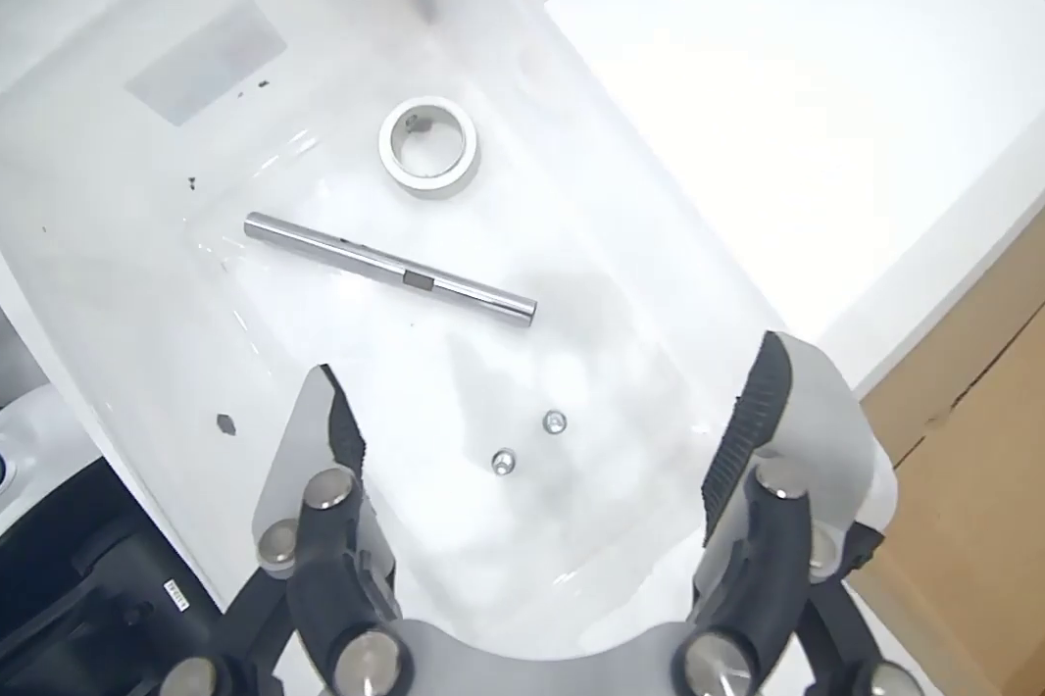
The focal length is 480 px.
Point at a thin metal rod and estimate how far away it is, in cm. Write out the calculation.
Pixel: (389, 269)
Edges: (244, 223), (534, 314)
Size in the image = sqrt((534 - 244)^2 + (314 - 223)^2) = 304 px
Physical size ≈ 15.3 cm
Distance = focal length * physical size / size in the image = 480 * 15.3 / 304 = 24.2 cm
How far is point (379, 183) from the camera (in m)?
0.25
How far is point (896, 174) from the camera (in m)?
0.27
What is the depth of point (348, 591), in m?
0.07
